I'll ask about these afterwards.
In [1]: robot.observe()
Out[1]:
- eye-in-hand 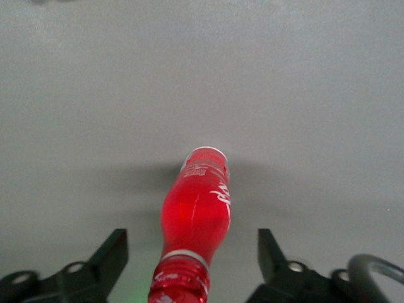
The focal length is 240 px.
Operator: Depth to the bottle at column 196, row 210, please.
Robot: 14 centimeters
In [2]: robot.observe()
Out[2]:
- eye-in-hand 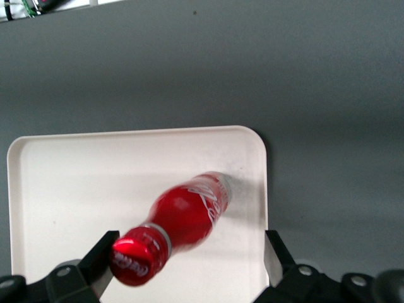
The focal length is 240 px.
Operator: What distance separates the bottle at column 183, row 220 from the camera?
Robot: 15 centimeters
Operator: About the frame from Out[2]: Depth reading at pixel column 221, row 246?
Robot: 31 centimeters
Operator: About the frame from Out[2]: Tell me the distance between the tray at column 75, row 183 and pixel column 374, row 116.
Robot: 39 centimeters
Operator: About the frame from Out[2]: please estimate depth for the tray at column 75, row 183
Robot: 35 centimeters
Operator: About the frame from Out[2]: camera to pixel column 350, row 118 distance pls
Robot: 27 centimeters
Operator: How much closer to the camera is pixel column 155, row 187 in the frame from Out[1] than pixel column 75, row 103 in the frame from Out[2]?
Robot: 5 centimeters
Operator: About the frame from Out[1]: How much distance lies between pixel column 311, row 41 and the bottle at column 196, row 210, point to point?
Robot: 21 centimeters
